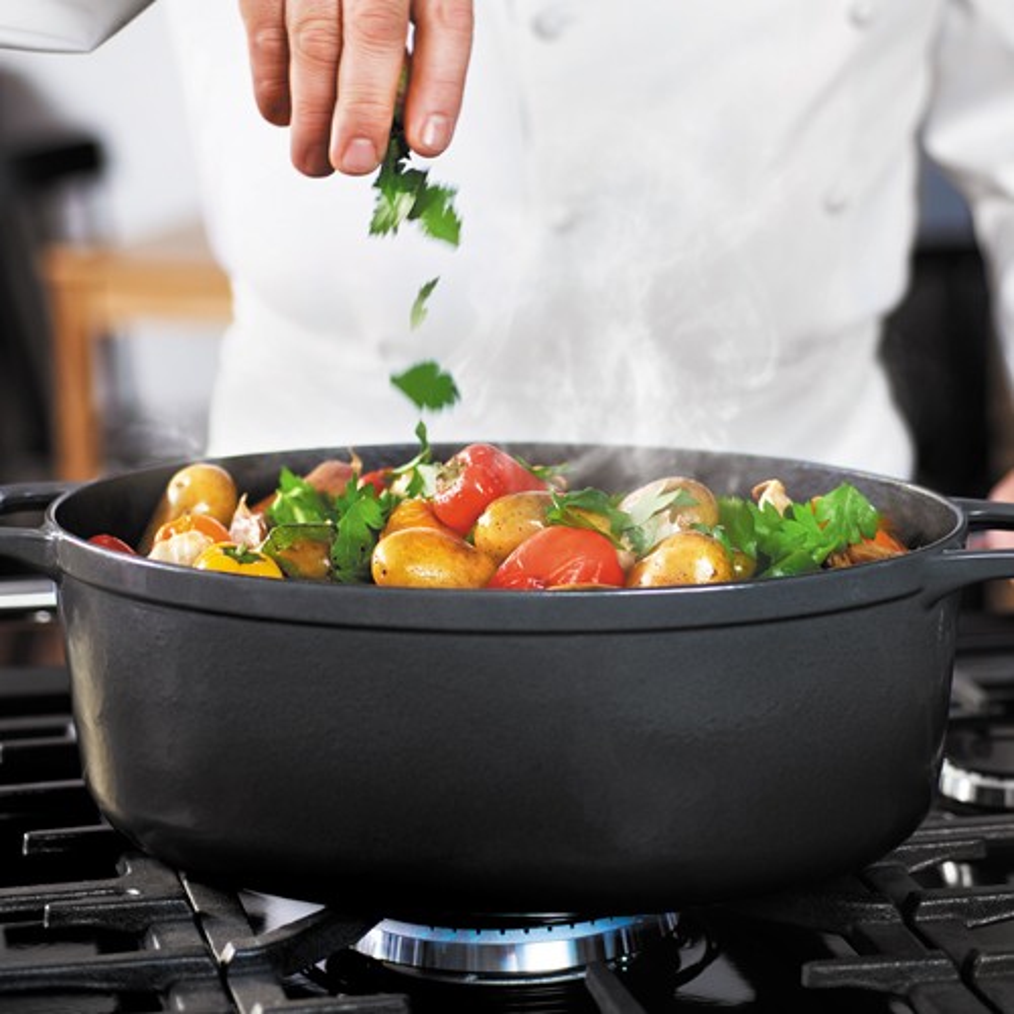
1. From the camera, how far is the red cherry tomato @ 560,560? Give it in cm. Tell me briefly.
Looks like 95.1cm.
2. Find the real distance, not the image one, between the yellow potato @ 430,560 and the pot rim @ 499,605. Give it in cm. Tell me briefly.
Approximately 11.8cm.
3. Along its longest axis, how long is the pot rim? Give it in cm. Tell me briefly.
I'd put the pot rim at 27.8cm.
4. In the real world, how long is the red cherry tomato @ 560,560? Give it in cm. Tell me briefly.
I'd put the red cherry tomato @ 560,560 at 4.3cm.
5. From the camera, how far is the yellow potato @ 430,560? Give it in cm. Tell me briefly.
About 95.4cm.
